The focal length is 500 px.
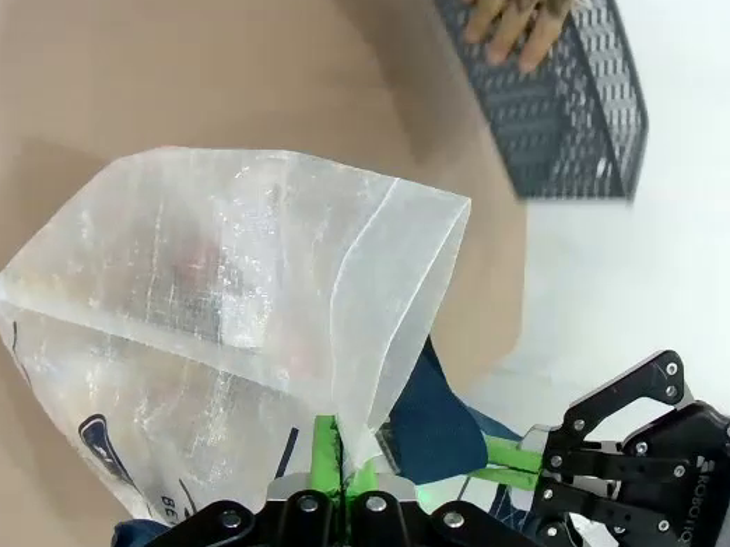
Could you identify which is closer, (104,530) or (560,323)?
(104,530)

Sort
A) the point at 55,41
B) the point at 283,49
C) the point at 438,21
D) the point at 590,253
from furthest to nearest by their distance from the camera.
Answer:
the point at 590,253 → the point at 438,21 → the point at 283,49 → the point at 55,41

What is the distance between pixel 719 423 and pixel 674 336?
1.190 m

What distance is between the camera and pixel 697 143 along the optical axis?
0.957 meters

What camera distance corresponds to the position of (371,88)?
520 mm

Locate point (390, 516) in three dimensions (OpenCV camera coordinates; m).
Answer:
(0.005, 0.050, 0.095)

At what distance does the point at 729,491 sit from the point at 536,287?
1.229m

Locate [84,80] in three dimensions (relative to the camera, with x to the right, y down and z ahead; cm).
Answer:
(-19.9, -14.2, 30.7)

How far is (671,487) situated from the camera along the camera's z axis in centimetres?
15.6

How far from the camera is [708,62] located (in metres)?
0.868

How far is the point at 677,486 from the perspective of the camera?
0.155 metres

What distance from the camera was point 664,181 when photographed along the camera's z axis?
1031 mm

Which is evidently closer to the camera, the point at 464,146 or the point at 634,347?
the point at 464,146

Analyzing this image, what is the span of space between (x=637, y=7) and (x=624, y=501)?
3.727 ft

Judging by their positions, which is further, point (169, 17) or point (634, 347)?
point (634, 347)

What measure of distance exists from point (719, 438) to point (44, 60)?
434mm

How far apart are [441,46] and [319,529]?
0.630m

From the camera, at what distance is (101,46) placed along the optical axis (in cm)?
31.0

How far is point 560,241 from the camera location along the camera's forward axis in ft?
4.038

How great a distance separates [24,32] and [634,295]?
1308mm

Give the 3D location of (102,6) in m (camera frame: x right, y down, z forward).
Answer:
(-0.191, -0.201, 0.303)

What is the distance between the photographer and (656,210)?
3.497 ft

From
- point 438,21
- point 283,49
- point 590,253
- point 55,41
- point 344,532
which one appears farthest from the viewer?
point 590,253
